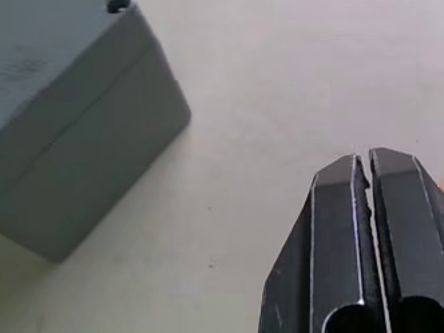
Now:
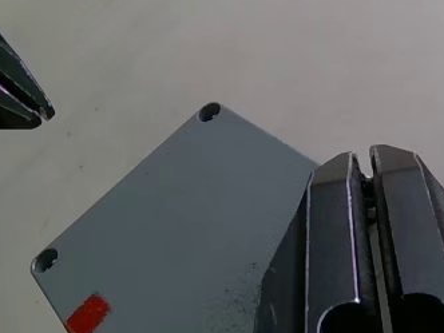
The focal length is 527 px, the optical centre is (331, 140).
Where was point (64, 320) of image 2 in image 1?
out of view
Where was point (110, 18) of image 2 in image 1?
out of view
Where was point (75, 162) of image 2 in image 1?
out of view
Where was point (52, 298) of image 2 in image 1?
out of view
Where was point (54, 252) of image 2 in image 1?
out of view
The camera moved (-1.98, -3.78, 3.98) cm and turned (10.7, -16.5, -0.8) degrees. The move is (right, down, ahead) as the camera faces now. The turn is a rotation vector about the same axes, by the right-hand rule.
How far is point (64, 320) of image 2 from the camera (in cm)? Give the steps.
Same point in image 1: out of view, so can't triangulate
Depth ≈ 12.1 cm
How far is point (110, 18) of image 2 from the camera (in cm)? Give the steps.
Same point in image 1: out of view, so can't triangulate
Depth ≈ 32.9 cm
